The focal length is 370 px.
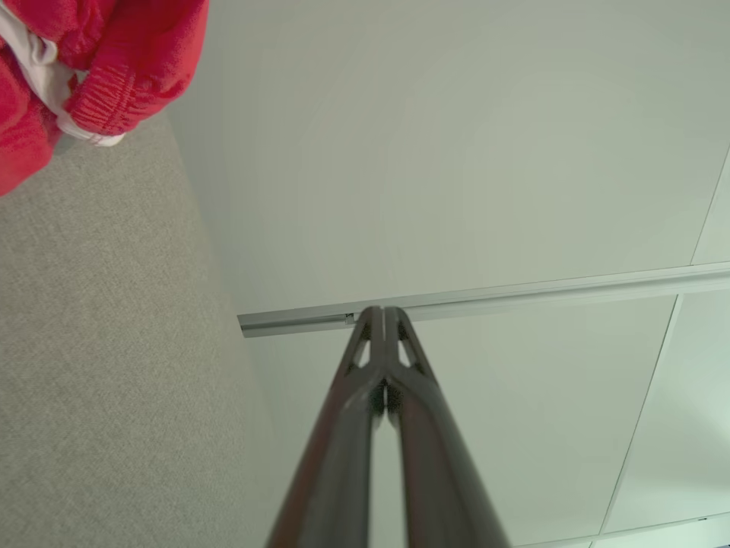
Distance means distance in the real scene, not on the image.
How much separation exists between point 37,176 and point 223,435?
0.857ft

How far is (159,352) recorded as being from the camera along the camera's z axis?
26.2cm

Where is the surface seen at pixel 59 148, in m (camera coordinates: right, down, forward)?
(-0.154, -0.063, 0.191)

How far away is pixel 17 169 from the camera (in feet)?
0.494

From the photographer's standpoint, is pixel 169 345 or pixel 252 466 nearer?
pixel 169 345

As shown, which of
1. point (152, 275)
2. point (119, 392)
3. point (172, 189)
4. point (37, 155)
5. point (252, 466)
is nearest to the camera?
point (37, 155)

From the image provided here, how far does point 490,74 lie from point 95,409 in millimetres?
517

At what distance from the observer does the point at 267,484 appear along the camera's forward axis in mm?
474

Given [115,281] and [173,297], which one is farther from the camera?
[173,297]

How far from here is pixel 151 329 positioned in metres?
0.257

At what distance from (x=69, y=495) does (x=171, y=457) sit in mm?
86

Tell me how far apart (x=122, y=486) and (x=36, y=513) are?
0.054m

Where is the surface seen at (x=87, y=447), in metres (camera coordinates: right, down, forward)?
(-0.138, 0.087, 0.193)

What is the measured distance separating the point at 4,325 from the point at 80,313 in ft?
0.133

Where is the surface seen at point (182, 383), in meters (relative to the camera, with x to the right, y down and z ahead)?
(-0.135, 0.081, 0.287)

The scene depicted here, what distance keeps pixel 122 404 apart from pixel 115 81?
0.171 metres

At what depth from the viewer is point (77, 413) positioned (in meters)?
0.189

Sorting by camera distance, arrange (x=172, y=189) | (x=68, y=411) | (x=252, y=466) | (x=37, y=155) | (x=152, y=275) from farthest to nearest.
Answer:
1. (x=252, y=466)
2. (x=172, y=189)
3. (x=152, y=275)
4. (x=68, y=411)
5. (x=37, y=155)

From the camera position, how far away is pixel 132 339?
236 millimetres

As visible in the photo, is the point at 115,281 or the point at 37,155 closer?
the point at 37,155

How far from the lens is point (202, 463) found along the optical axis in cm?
30.4

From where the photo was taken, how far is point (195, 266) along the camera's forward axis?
33.1cm

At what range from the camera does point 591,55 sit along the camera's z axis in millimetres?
450
